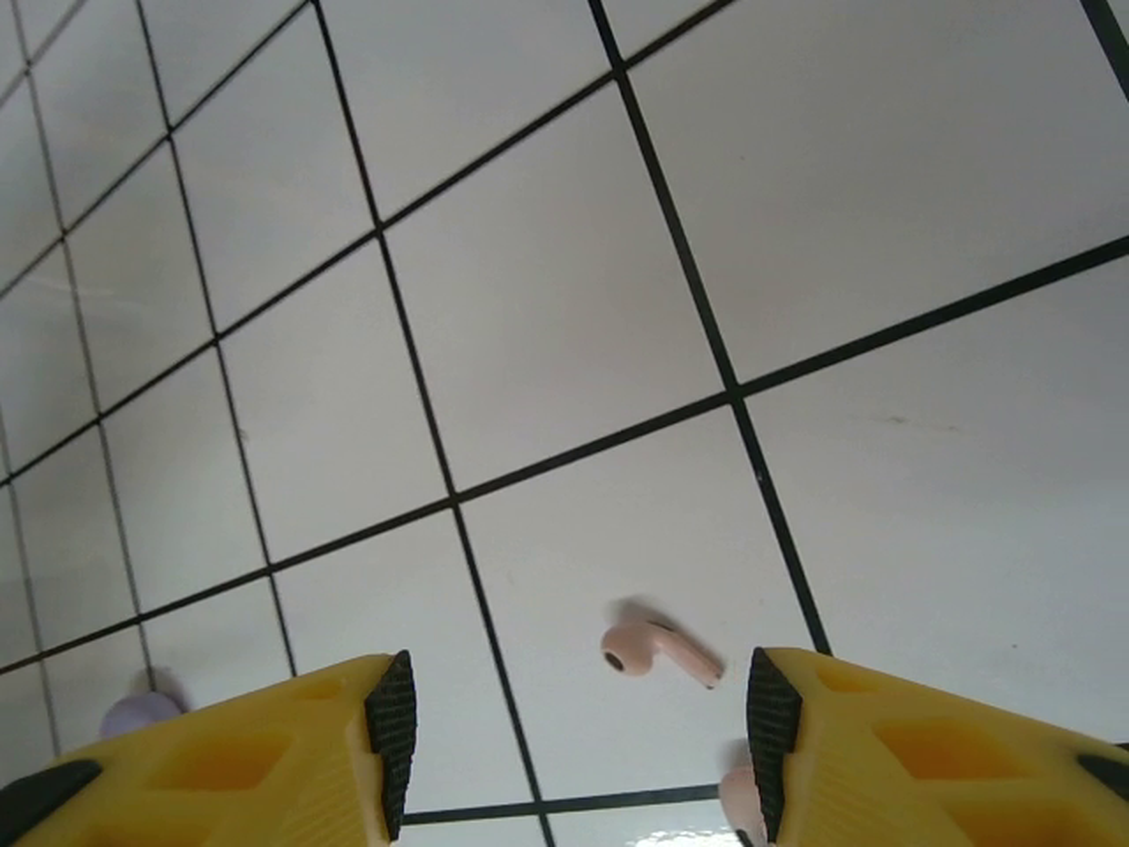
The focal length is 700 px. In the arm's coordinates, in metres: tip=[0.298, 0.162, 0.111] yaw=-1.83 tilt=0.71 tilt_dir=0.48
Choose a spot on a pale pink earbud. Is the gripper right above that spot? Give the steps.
Pale pink earbud: at (628, 644)
Going straight down, the gripper lands at: (775, 573)
Gap right in the image ≈ -0.036 m
Gap up in the image ≈ -0.020 m
Image right, in the arm's axes = (cos(yaw), sin(yaw)) = (cos(-1.83), sin(-1.83)) = (-0.256, -0.967)
Image up, in the arm's axes = (-sin(yaw), cos(yaw)) = (0.967, -0.256)
Move = gap right × image right + gap up × image up = -0.036 × (-0.256, -0.967) + (-0.020) × (0.967, -0.256) = (-0.010, 0.040) m
New position = tip + move = (0.298, 0.162) + (-0.010, 0.040) = (0.288, 0.202) m
Length of the move = √((-0.010)² + 0.040²) = 0.041 m
Lined up (within 0.02 m)? 0.041 ≥ 0.02, so no
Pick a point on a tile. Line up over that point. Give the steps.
Tile: at (852, 194)
Going straight down, the gripper lands at: (775, 573)
Gap right in the image ≈ 0.023 m
Gap up in the image ≈ 0.094 m
Image right, in the arm's axes = (cos(yaw), sin(yaw)) = (cos(-1.83), sin(-1.83)) = (-0.256, -0.967)
Image up, in the arm's axes = (-sin(yaw), cos(yaw)) = (0.967, -0.256)
Move = gap right × image right + gap up × image up = 0.023 × (-0.256, -0.967) + 0.094 × (0.967, -0.256) = (0.085, -0.046) m
New position = tip + move = (0.298, 0.162) + (0.085, -0.046) = (0.383, 0.116) m
Length of the move = √(0.085² + (-0.046)²) = 0.097 m
Lined up already (within 0.02 m)? 0.097 ≥ 0.02, so no
